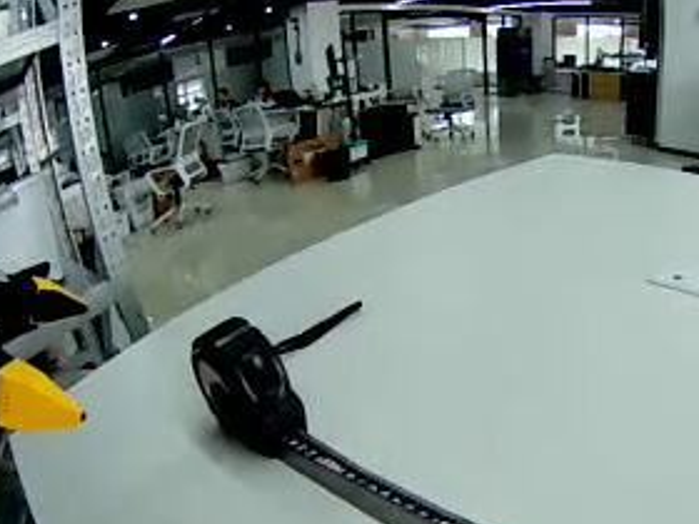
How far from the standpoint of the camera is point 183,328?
0.61 m

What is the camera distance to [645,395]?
13.06 inches

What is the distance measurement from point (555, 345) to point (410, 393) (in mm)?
134

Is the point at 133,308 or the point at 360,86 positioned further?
the point at 360,86

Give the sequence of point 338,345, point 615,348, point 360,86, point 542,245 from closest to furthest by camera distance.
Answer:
point 615,348, point 338,345, point 542,245, point 360,86

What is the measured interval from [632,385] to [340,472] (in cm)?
22.7

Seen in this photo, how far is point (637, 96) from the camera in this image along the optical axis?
204.99 inches

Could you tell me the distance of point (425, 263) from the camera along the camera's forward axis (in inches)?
25.01

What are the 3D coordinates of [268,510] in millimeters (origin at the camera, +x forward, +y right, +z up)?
(310, -59, -152)

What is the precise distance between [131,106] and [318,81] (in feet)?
7.51

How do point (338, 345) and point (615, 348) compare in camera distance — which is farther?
point (338, 345)

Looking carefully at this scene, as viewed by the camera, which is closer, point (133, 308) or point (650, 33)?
point (133, 308)

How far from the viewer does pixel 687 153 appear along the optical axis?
4822mm

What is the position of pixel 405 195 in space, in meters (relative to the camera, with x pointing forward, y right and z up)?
(4.042, 0.408, 0.508)

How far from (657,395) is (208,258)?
3.51 metres

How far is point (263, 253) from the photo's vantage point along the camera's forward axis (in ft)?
11.23

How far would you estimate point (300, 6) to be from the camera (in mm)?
6175

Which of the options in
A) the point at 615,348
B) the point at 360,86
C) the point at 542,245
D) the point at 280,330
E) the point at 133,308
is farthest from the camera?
the point at 360,86

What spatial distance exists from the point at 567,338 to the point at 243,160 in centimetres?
552.3

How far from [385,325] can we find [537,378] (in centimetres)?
16.9

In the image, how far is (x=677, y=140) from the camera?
4889 mm

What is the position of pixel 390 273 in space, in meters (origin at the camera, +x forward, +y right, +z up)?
(0.626, 0.049, -0.014)

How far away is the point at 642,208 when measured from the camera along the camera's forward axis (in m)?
0.75
